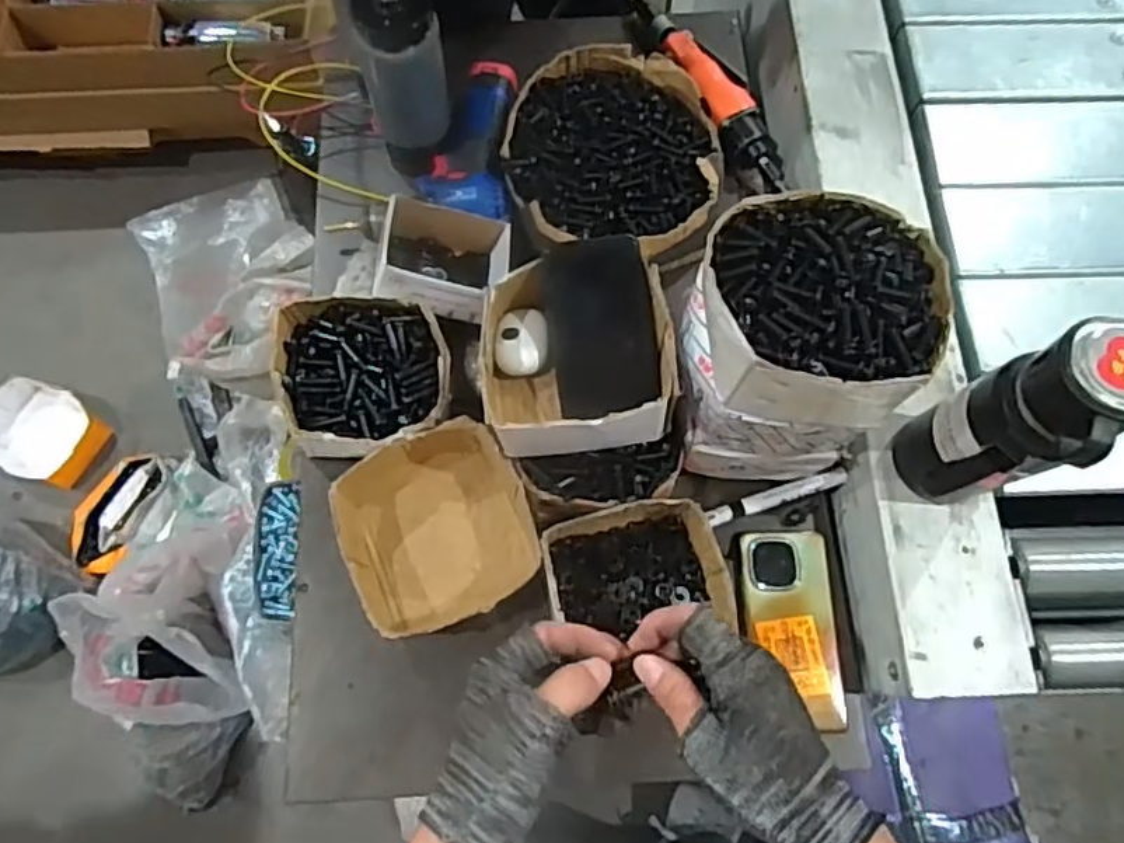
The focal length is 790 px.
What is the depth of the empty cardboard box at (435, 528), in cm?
69.2
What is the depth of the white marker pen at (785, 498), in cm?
72.1
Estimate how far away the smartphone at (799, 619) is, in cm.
68.4
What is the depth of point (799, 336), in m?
0.540
